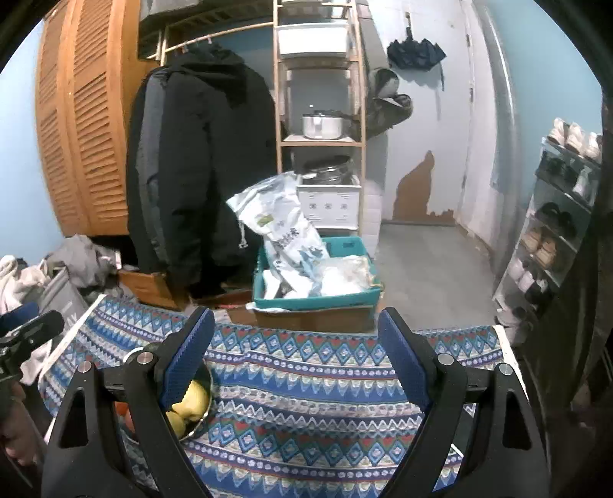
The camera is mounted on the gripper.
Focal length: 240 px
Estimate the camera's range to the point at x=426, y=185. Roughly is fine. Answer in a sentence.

Seen from the camera, the point at x=426, y=185 lies at a depth of 151 centimetres.

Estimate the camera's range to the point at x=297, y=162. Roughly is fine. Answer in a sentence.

Seen from the camera, the point at x=297, y=162 lies at a depth of 102 centimetres.

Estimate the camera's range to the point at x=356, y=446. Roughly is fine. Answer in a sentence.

Seen from the camera, the point at x=356, y=446 lies at a depth of 28 centimetres.

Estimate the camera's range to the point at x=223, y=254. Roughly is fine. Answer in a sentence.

Seen from the camera, the point at x=223, y=254 lies at a depth of 76 centimetres.

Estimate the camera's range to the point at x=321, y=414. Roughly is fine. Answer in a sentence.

Seen from the camera, the point at x=321, y=414 lies at a depth of 33 centimetres.

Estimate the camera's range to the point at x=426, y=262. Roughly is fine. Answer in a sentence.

Seen from the camera, the point at x=426, y=262 lies at a depth of 127 centimetres.

